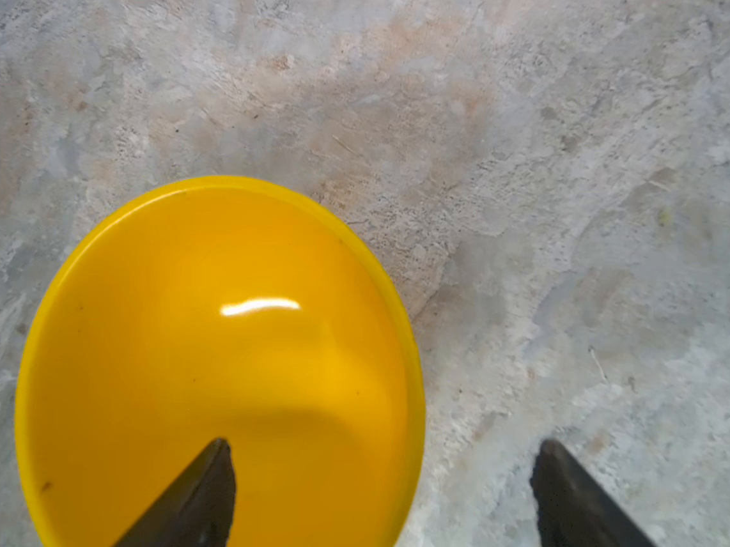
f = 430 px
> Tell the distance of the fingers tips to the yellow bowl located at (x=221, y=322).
The yellow bowl located at (x=221, y=322) is 86 millimeters away.
